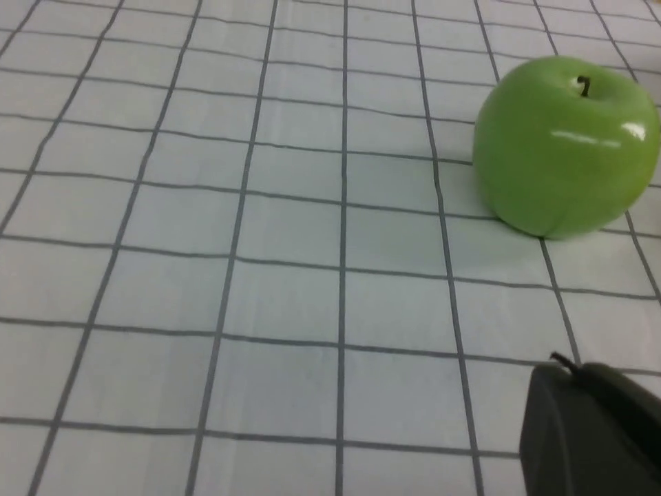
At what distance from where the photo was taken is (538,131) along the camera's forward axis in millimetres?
267

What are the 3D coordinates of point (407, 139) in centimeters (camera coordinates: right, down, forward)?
(4.4, -6.2, 35.3)

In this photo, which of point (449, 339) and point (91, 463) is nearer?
point (91, 463)

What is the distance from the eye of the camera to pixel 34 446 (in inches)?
8.25

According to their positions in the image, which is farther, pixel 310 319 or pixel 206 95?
pixel 206 95

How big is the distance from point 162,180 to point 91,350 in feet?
0.328

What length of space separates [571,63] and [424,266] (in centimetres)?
11.4

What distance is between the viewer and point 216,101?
35.6cm

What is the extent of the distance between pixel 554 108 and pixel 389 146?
103mm

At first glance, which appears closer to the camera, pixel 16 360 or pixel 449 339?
pixel 16 360

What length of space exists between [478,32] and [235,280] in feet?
0.955

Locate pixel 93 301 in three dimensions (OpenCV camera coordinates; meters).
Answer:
(-0.096, 0.022, 0.253)

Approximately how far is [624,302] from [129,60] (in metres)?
0.302

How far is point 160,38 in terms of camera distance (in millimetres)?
395

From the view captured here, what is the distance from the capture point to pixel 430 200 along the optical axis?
32.0cm

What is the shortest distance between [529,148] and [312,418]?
14.7 cm

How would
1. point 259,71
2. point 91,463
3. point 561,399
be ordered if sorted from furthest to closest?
point 259,71 > point 91,463 > point 561,399

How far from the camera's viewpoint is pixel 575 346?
268 mm

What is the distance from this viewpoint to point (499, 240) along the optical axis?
12.06 inches

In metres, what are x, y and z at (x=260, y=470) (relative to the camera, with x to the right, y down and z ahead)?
(-0.024, 0.077, 0.213)

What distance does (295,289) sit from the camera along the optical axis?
10.60 inches

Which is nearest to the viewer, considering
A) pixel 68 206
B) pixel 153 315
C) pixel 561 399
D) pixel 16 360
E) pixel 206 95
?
pixel 561 399

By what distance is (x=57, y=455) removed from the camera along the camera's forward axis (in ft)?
0.683
